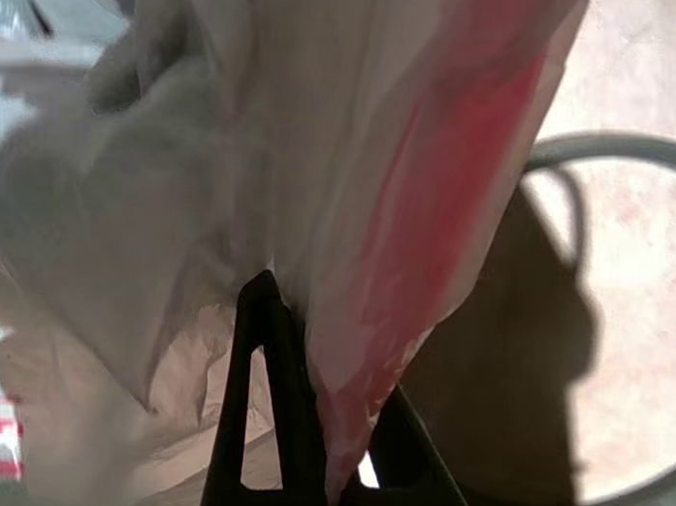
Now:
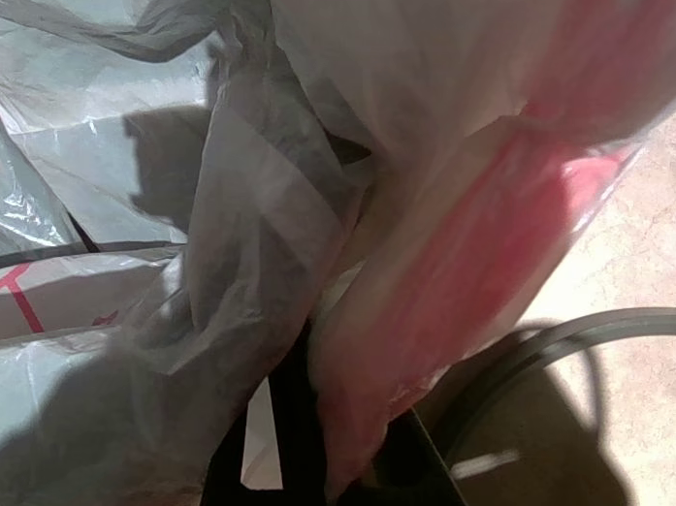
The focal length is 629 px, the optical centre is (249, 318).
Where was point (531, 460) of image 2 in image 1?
[482, 280]
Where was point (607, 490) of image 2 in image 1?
[549, 311]
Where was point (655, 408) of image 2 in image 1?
[604, 233]
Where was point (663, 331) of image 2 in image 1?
[624, 156]
